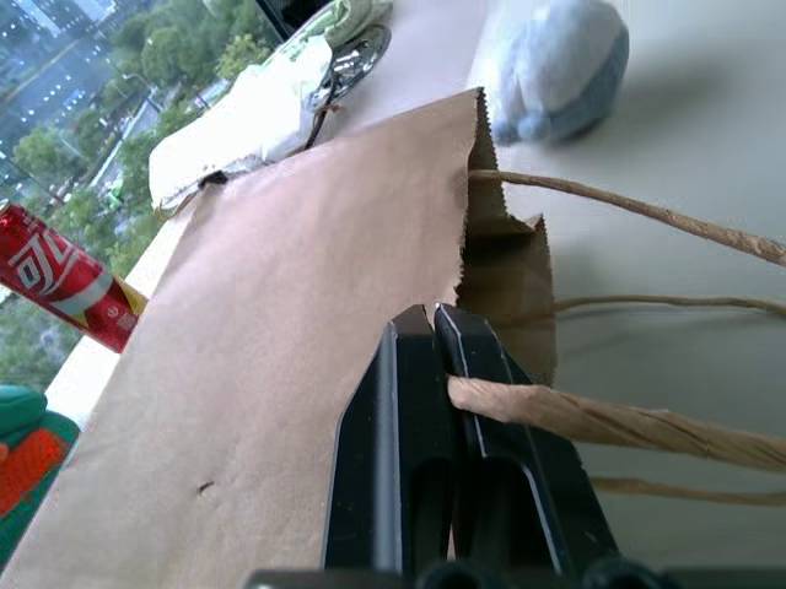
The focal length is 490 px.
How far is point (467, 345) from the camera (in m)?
0.076
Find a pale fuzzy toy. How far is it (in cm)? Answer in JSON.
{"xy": [560, 70], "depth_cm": 23.9}
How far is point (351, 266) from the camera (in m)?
0.156
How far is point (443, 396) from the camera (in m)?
0.066
